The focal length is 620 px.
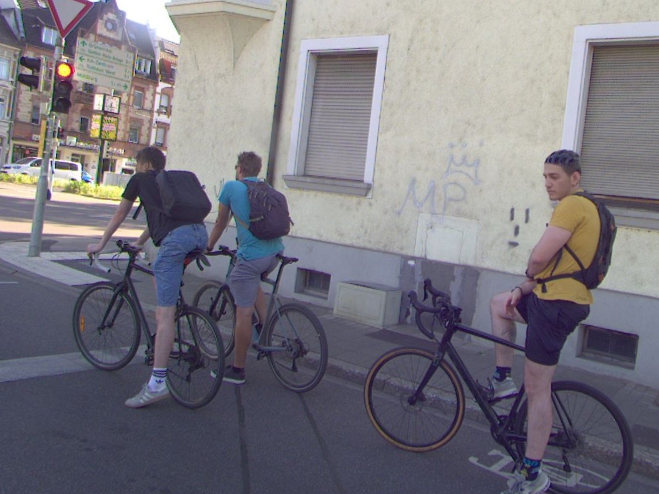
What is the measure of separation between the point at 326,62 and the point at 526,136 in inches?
133

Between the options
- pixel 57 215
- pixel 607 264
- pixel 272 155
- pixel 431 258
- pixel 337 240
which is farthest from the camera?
pixel 57 215

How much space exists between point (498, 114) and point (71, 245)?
9.29 m

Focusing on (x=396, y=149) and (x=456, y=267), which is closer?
(x=456, y=267)

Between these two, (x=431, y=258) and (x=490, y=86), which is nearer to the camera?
(x=490, y=86)

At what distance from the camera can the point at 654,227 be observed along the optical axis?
584 centimetres

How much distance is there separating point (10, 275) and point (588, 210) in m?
8.33

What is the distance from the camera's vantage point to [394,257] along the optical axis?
781 cm

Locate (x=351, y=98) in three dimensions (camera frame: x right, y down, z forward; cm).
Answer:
(33, -199, 855)

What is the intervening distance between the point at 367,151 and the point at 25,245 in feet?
24.4

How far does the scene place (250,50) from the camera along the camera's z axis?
9.56m

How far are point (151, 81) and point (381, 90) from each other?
212 feet

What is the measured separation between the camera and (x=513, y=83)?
6.87m

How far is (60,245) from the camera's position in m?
12.6

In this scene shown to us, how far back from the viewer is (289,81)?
906 centimetres

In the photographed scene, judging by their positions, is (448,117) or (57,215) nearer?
(448,117)

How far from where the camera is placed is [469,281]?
714cm

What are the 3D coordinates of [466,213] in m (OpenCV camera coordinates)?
(1.67, -0.38, 7.26)

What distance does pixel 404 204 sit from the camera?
7786 mm

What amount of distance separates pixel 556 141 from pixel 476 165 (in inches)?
39.5

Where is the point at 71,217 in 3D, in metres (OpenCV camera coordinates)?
(-8.08, -0.95, 20.76)

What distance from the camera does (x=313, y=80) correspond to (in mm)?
8929

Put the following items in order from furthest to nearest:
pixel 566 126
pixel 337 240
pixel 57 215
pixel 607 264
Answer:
pixel 57 215, pixel 337 240, pixel 566 126, pixel 607 264
